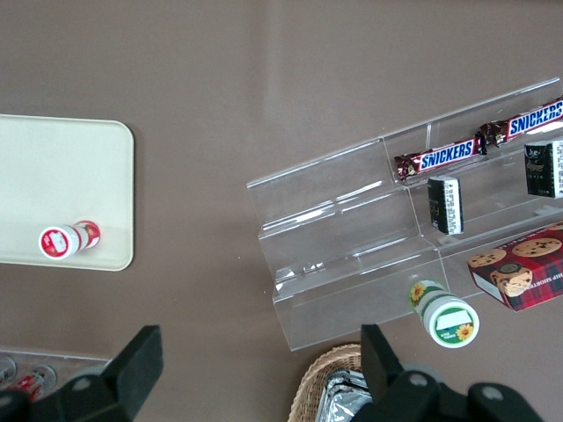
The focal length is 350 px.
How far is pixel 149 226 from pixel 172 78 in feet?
0.824

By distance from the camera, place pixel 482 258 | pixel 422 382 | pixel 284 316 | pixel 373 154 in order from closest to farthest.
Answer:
pixel 422 382
pixel 482 258
pixel 284 316
pixel 373 154

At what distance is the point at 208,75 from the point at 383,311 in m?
0.455

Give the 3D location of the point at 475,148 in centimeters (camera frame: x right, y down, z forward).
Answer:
(26.6, -8.5, 49.6)

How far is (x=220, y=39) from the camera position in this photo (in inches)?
21.84

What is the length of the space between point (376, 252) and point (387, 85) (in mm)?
273

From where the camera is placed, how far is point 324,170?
575mm

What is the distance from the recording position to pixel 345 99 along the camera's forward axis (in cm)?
56.3

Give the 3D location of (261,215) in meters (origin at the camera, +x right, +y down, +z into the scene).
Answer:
(-0.043, 0.013, 0.593)

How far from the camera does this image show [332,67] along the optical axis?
21.90 inches

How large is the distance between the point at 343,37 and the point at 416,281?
384mm

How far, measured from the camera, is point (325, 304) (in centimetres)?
54.3

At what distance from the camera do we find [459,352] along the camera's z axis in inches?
24.33

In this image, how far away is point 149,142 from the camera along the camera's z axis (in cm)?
58.7

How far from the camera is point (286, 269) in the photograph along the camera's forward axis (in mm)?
602

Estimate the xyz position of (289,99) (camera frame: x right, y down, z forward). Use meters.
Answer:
(0.005, -0.176, 0.565)

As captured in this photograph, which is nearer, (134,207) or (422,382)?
(422,382)

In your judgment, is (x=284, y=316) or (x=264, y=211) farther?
(x=264, y=211)

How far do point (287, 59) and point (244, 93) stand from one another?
0.286 feet

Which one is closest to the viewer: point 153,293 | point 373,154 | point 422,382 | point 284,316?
point 422,382

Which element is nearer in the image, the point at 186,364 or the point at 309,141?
the point at 309,141

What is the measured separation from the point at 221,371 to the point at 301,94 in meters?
0.510

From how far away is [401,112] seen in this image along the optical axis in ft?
1.844
